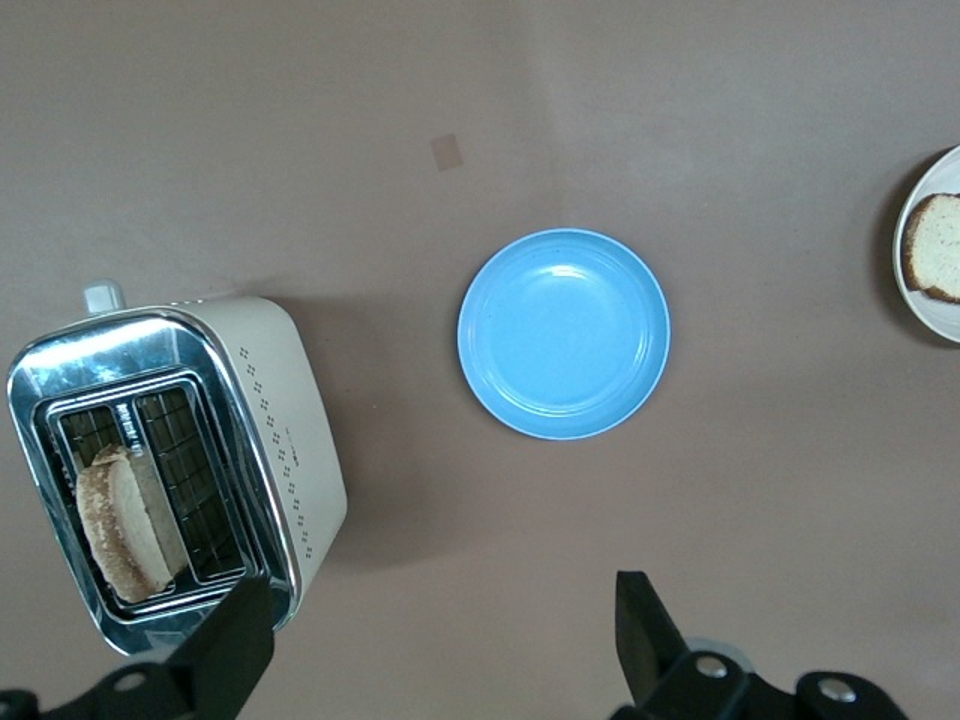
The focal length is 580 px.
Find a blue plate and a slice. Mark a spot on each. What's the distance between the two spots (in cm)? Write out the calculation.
Blue plate: pixel (564, 318), depth ≈ 55.5 cm
Slice: pixel (932, 236), depth ≈ 54.7 cm
Difference in the image plane ≈ 35.7 cm
Depth difference = 55.5 - 54.7 = 0.8 cm
Total distance = √(difference in the image plane² + depth difference²) = √(35.7² + 0.8²) = 35.7 cm
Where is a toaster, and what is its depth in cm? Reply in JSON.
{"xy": [201, 383], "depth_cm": 38.4}
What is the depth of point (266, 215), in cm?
54.3
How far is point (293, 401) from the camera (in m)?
0.481
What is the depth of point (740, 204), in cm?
55.0
